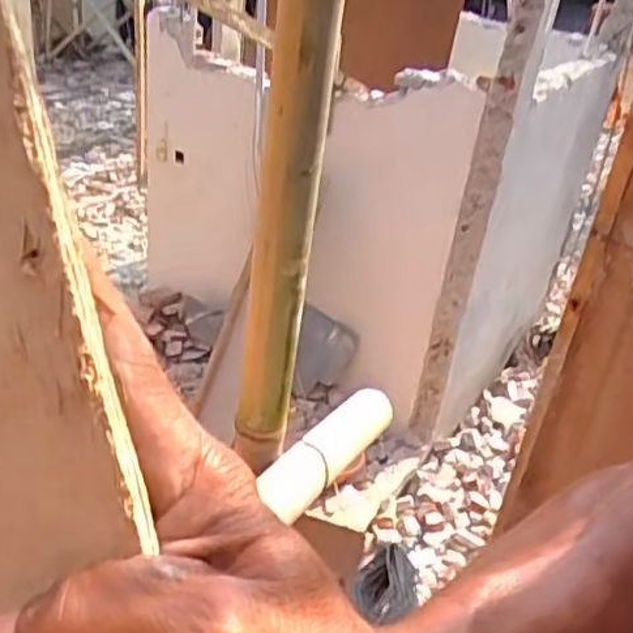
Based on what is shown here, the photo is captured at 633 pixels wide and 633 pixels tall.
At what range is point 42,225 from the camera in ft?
0.587

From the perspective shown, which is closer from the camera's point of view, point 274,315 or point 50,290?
point 50,290

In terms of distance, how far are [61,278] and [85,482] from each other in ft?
0.167

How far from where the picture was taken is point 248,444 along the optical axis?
836mm

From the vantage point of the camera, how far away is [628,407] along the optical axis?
829 millimetres

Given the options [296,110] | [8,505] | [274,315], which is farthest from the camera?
[274,315]

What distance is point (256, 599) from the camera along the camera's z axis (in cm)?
17.6

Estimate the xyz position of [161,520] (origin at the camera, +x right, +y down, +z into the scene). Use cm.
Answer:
(-4.0, 5.2, 19.0)

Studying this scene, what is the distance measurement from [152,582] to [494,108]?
2.764 meters

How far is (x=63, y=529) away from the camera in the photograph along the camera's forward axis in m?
0.189

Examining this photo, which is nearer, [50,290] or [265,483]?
[50,290]

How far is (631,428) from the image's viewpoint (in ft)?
2.736

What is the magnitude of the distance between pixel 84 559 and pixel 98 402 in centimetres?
4.1

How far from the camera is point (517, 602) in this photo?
258 millimetres

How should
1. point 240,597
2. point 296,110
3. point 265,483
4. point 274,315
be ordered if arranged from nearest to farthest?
point 240,597
point 296,110
point 274,315
point 265,483

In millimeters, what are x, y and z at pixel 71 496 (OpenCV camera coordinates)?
(-62, 45, 187)

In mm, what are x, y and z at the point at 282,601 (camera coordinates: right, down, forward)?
(-8, 68, 181)

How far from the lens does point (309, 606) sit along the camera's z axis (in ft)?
0.612

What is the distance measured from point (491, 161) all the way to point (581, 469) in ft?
6.969

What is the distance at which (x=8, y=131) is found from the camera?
180 mm

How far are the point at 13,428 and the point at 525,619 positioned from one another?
0.177 meters

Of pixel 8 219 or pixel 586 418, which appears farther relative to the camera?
pixel 586 418

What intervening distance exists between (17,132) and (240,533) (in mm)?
113
